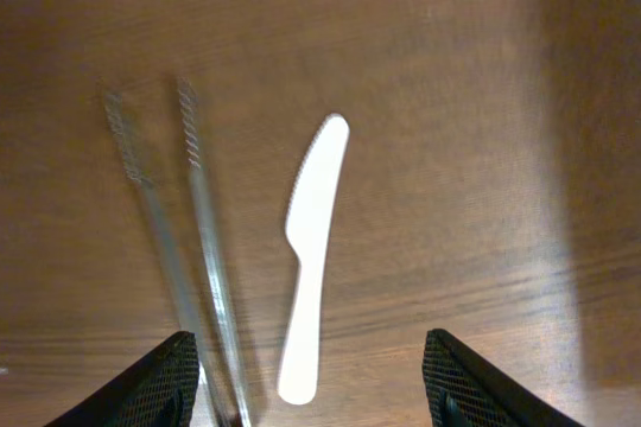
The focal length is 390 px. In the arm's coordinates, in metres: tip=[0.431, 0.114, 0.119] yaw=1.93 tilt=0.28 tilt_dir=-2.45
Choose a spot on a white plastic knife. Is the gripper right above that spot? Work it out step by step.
White plastic knife: pixel (310, 208)
Where the gripper would land: (332, 230)
Gap right in the picture ≈ -0.013 m
Gap up in the picture ≈ 0.012 m
Picture right, in the arm's axes = (cos(yaw), sin(yaw)) = (cos(1.93), sin(1.93)) = (-0.352, 0.936)
Picture up, in the arm's axes = (-sin(yaw), cos(yaw)) = (-0.936, -0.352)
Move = gap right · picture right + gap up · picture up = -0.013 · (-0.352, 0.936) + 0.012 · (-0.936, -0.352) = (-0.007, -0.016) m
New position = tip + move = (0.431, 0.114) + (-0.007, -0.016) = (0.424, 0.098) m
Distance to move = √((-0.007)² + (-0.016)²) = 0.017 m
Lined up (within 0.02 m)? 0.017 < 0.02, so yes
